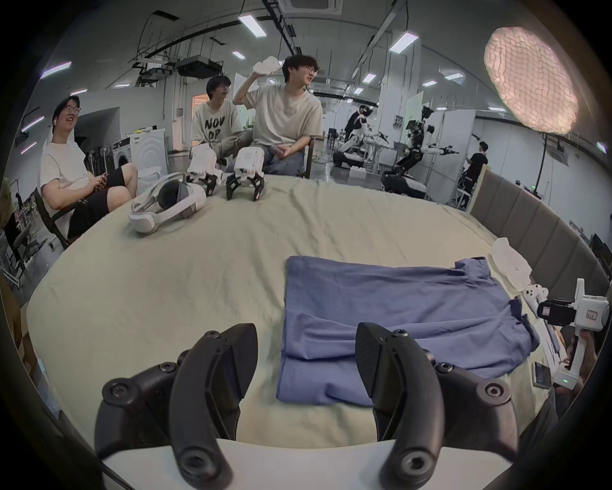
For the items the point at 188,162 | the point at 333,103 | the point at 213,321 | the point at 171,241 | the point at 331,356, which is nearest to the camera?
the point at 331,356

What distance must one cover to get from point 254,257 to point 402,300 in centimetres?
30.6

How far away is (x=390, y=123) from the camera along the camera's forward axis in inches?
169.21

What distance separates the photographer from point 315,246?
418 millimetres

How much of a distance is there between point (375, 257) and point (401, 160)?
2.669 m

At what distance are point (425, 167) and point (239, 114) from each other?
11.342 ft

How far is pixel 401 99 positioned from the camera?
380.1cm

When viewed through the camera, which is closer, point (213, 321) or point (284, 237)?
point (213, 321)

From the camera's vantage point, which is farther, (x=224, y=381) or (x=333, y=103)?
(x=333, y=103)

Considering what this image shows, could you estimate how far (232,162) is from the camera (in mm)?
1047

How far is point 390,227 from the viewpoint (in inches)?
21.67

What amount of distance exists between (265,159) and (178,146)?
6.691m

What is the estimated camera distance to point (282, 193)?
27.15 inches

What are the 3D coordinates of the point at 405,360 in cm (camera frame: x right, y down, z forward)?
(4.4, 5.1, 6.1)

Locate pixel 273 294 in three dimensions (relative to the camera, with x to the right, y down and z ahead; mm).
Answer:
(-56, 82, 292)

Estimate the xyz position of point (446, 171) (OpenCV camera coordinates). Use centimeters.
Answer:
(233.6, -123.3, 227.1)

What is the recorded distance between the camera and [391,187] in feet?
7.668

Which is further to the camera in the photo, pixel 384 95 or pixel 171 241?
pixel 384 95

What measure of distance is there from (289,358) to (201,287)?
0.194m

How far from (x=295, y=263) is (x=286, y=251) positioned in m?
0.049

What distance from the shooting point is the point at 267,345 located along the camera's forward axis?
219 millimetres

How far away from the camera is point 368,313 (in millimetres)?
277

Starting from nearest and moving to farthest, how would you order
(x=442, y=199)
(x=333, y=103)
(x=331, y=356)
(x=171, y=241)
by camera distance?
(x=331, y=356)
(x=171, y=241)
(x=442, y=199)
(x=333, y=103)
